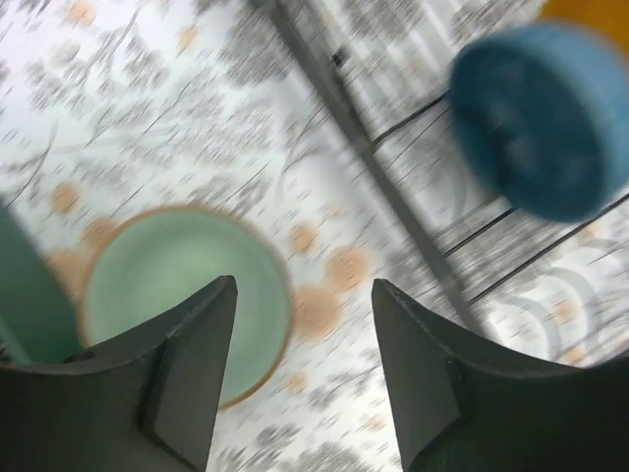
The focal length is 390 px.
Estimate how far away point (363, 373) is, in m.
0.28
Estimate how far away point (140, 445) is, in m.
0.07
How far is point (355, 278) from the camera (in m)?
0.28
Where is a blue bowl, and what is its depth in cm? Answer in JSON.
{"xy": [538, 97], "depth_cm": 19.2}
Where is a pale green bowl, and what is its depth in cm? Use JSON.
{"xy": [167, 253], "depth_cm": 22.4}
